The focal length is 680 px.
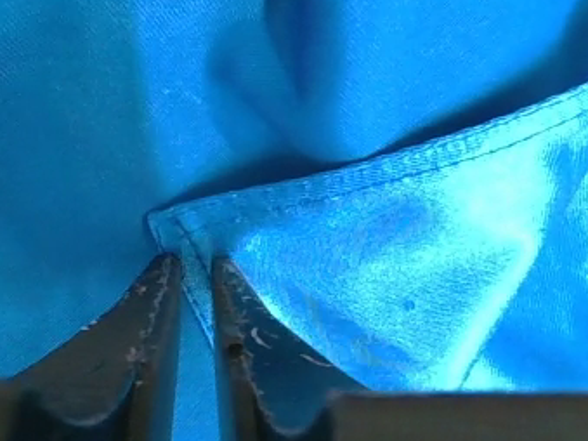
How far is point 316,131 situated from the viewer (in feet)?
0.471

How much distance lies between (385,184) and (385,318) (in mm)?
32

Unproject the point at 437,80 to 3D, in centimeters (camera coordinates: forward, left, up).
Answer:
(15.5, -3.2, 3.1)

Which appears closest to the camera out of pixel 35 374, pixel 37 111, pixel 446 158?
pixel 35 374

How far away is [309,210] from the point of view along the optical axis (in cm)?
14.7

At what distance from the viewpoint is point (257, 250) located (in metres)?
0.146

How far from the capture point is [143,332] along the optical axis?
100 mm

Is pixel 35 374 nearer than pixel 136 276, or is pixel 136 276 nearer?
pixel 35 374

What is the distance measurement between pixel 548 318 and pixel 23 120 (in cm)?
14.4

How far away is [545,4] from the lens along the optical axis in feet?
0.539

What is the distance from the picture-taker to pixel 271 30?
13.8cm

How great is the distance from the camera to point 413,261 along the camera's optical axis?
0.159 m

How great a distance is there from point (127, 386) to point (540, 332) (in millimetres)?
140

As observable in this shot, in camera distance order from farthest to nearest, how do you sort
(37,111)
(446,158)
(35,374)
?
(446,158), (37,111), (35,374)

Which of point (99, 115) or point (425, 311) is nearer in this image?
point (99, 115)

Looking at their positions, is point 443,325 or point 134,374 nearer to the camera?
point 134,374

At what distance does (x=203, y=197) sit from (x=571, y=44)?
3.85 inches

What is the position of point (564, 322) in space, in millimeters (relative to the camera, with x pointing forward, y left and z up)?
(194, -72, -27)

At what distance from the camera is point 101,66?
0.410 feet

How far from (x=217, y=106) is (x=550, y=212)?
9.0cm

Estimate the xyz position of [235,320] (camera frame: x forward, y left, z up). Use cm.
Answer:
(10.8, 1.0, -1.6)

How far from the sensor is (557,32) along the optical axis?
16.8 centimetres

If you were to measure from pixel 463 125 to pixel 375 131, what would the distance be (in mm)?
26
